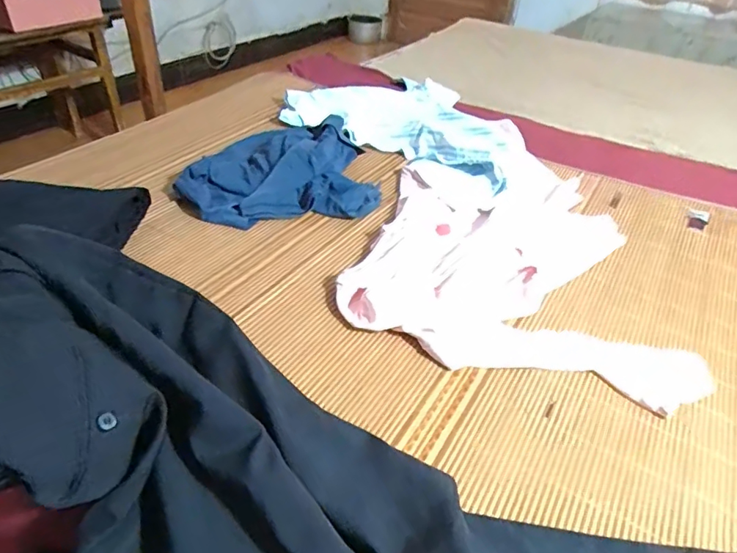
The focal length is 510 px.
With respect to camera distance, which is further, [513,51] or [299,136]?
[513,51]

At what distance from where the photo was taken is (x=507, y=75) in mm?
1609

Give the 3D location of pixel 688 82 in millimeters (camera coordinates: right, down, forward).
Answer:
(944, -573, 1571)

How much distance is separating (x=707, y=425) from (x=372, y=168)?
0.680 meters

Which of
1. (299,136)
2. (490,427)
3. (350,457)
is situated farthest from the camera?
(299,136)

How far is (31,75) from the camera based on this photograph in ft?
5.410

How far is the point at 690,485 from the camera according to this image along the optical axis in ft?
1.794

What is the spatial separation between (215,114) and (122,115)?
1.122 meters

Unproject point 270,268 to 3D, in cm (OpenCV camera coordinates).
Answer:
(-14.5, -1.1, 73.5)

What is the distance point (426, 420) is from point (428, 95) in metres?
0.904

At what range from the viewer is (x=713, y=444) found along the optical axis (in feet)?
1.925

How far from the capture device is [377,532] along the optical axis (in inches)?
15.63

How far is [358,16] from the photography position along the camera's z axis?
262.0 centimetres

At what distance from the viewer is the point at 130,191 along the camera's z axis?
2.608 ft

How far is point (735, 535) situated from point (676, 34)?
2058 millimetres

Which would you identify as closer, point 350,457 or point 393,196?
point 350,457

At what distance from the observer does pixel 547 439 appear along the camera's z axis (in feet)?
1.856

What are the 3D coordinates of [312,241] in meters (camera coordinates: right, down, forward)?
(-0.089, -0.054, 0.796)

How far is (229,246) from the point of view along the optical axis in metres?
0.771

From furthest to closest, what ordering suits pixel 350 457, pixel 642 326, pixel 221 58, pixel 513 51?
1. pixel 221 58
2. pixel 513 51
3. pixel 642 326
4. pixel 350 457

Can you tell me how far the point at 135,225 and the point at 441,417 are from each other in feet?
1.782

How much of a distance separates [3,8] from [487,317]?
4.616 ft

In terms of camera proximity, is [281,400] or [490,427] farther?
[490,427]
